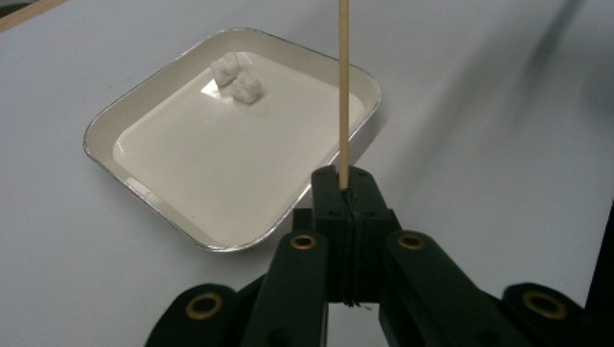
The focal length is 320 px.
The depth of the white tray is 200 mm.
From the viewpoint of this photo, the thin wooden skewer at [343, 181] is 95 mm away.
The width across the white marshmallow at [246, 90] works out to 21 mm.
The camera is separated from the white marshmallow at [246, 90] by 217 mm.
